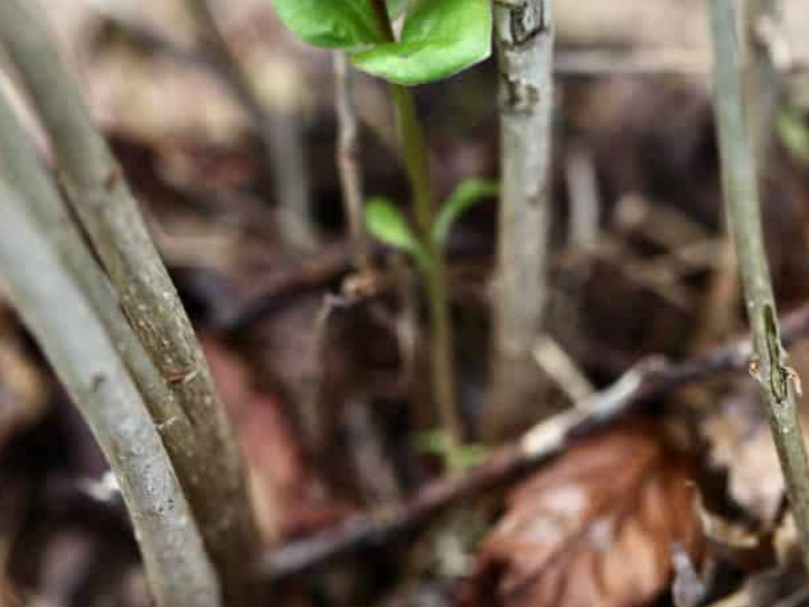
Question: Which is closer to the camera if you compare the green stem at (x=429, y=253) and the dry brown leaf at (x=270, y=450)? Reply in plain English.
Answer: Pretty sure it's the green stem.

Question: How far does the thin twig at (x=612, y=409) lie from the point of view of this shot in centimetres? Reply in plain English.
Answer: Roughly 31 cm from the viewpoint.

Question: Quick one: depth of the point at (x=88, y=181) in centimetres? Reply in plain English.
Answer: 24 cm or so.

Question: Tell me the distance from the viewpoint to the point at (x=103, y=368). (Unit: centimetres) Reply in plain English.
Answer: Around 24 cm.

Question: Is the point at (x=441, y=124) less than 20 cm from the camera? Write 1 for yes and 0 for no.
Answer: 0

